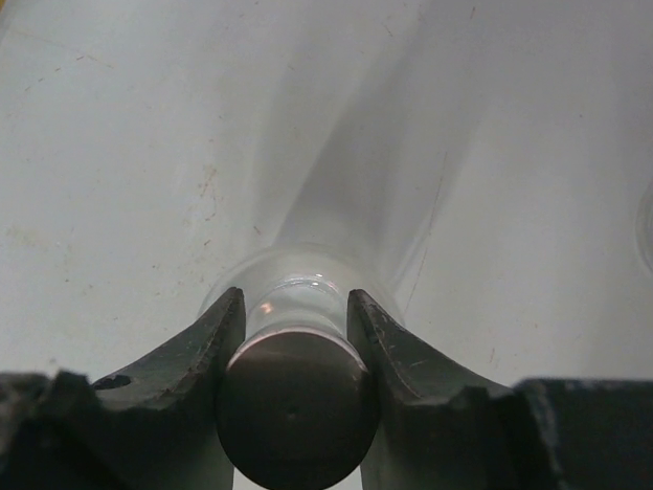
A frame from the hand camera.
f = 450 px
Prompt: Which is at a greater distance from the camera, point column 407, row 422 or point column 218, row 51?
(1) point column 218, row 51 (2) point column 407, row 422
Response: 1

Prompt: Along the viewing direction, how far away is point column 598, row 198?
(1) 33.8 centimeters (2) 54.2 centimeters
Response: 1

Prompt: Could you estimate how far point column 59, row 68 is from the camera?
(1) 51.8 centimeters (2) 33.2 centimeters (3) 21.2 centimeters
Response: 2

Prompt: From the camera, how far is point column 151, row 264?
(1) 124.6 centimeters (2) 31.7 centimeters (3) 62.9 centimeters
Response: 2

